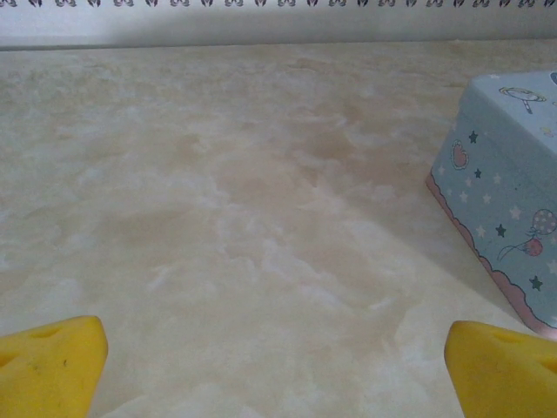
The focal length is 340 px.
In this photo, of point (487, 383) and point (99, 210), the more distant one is point (99, 210).
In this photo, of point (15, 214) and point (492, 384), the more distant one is point (15, 214).
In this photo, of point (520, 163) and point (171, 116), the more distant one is point (171, 116).
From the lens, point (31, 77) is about 0.33 metres away.
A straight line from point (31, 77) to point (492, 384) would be 0.42 metres long.
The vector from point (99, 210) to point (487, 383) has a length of 0.21 metres.
